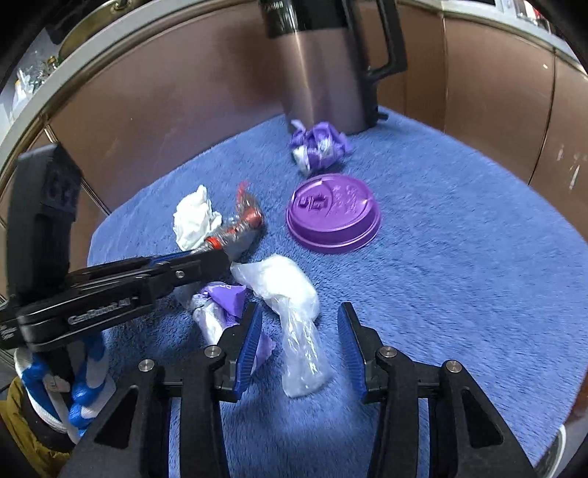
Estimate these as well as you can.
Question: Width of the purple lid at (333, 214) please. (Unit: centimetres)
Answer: Approximately 7.9 cm.

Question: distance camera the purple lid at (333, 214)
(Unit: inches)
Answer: Approximately 6.9 in.

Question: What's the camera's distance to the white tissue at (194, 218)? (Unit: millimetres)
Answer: Approximately 210 mm.

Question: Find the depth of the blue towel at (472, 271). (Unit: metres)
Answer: Approximately 0.134 m.

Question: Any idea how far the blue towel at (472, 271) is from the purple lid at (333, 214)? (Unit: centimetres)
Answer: Approximately 12.1 cm.

